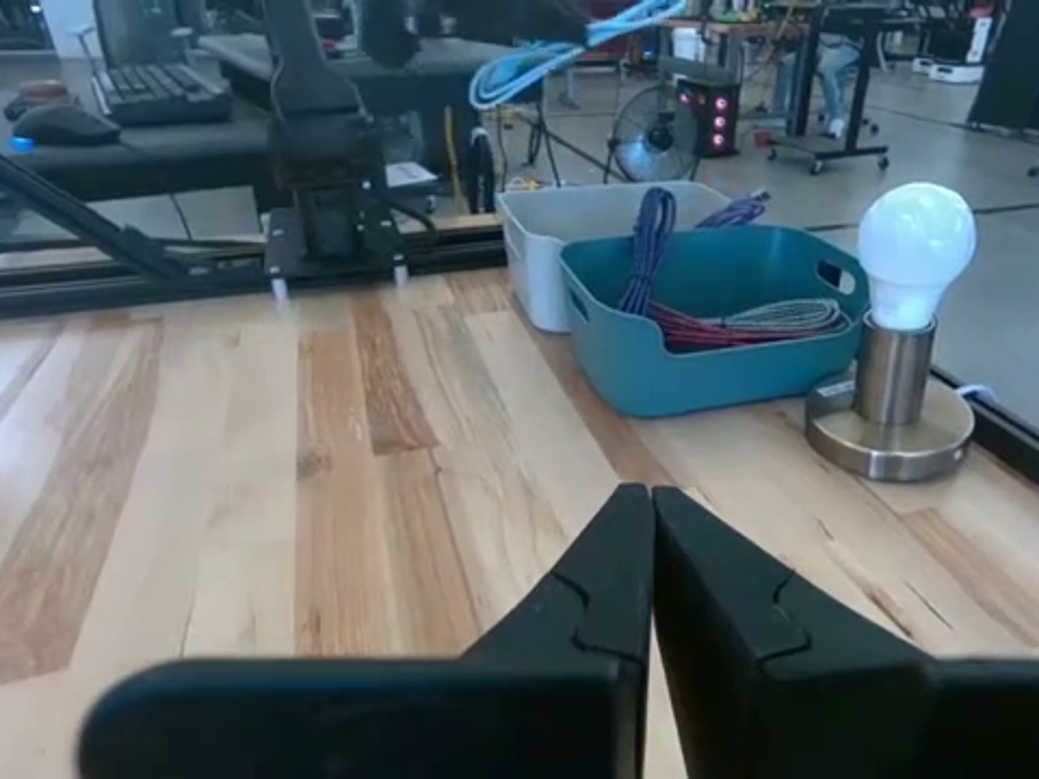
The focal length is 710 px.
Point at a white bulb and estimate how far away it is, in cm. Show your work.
Position in the image: (916, 241)
Opposite edges: (917, 185), (917, 329)
Size in pixels = 329 − 185 = 144 px
Physical size ≈ 7.6 cm
Distance = focal length × physical size / size in pixels = 710 × 7.6 / 144 = 37.5 cm
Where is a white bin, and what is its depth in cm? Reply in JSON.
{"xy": [550, 217], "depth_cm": 63.9}
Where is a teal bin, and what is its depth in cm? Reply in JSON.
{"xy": [734, 269], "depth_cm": 55.6}
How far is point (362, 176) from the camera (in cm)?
62.1
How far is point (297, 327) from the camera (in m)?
0.565
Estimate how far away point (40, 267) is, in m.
0.617
